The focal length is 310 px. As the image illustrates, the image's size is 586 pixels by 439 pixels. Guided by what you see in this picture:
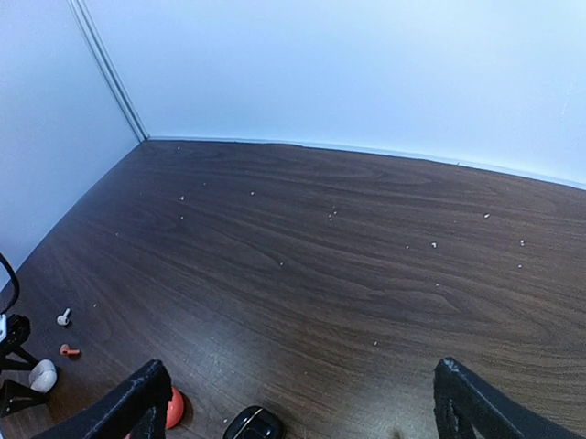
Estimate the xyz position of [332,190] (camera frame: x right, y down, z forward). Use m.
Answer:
(0.051, -0.039, 0.444)

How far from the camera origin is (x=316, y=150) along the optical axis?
0.529 metres

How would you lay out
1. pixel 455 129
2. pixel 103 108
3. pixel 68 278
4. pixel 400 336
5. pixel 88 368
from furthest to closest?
1. pixel 103 108
2. pixel 68 278
3. pixel 455 129
4. pixel 88 368
5. pixel 400 336

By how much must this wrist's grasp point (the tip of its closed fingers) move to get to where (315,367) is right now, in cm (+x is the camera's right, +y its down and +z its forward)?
(1.5, 8.7, 17.8)

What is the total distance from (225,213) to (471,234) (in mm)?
344

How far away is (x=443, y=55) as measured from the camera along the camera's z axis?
0.347m

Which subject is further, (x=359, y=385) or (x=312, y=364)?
(x=312, y=364)

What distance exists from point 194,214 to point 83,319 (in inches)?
9.69

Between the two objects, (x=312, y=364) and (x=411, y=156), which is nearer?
(x=312, y=364)

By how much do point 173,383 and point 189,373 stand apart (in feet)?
0.073

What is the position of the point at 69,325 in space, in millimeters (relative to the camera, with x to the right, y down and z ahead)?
(-351, 165, 368)

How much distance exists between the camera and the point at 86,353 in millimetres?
327

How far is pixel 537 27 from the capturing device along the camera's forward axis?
0.823 ft

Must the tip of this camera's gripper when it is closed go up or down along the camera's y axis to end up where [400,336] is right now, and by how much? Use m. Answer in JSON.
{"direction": "down", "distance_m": 0.059}

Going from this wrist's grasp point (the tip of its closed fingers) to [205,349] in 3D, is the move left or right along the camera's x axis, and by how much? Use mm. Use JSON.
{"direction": "left", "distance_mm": 102}

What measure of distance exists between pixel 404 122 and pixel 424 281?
26.1 centimetres

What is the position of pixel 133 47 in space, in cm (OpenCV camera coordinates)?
(-38.9, -40.4, 58.9)

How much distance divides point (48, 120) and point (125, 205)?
34.5 cm

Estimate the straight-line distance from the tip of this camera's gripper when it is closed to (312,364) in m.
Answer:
0.200

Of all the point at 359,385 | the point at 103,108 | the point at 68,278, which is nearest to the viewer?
the point at 359,385

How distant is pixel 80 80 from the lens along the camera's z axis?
0.617 meters

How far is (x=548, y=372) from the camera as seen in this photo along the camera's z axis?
0.644 feet

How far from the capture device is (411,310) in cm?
28.8

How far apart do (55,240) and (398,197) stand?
0.697m

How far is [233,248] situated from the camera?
0.407 m

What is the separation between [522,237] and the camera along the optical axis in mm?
307

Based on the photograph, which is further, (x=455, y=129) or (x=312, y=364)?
(x=455, y=129)
